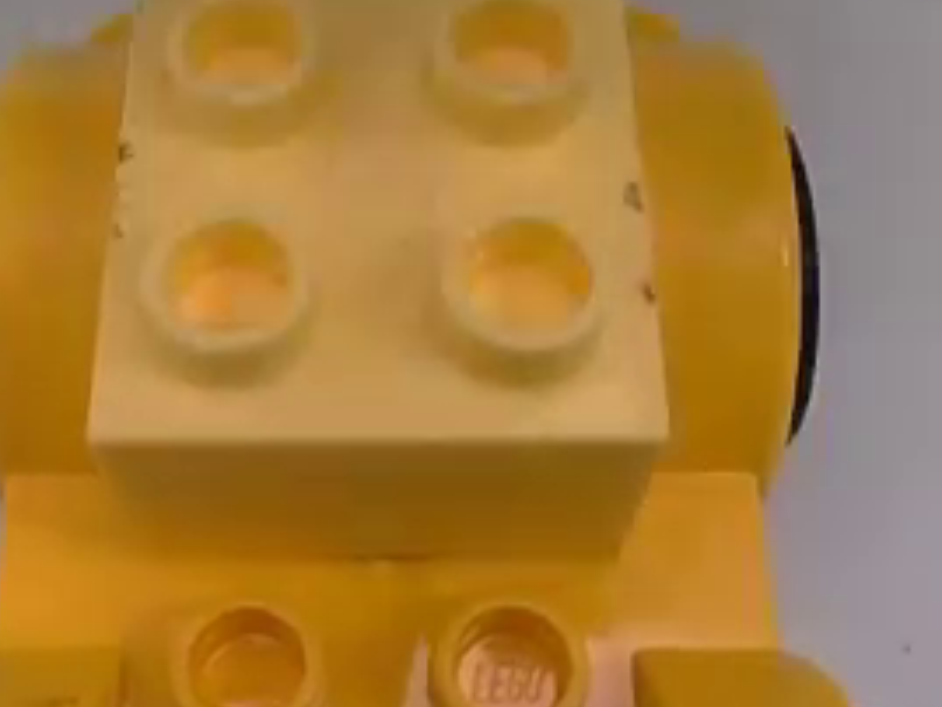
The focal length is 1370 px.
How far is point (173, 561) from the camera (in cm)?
9.0
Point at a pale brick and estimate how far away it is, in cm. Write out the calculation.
Location: (379, 327)
Edge pixels: (111, 250), (651, 245)
Size in pixels = sqrt((651 - 111)^2 + (250 - 245)^2) = 540 px
Actual size ≈ 3.1 cm
Depth = focal length * actual size / size in pixels = 1370 * 3.1 / 540 = 7.9 cm
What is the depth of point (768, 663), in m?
0.085
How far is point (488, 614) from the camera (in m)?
0.085
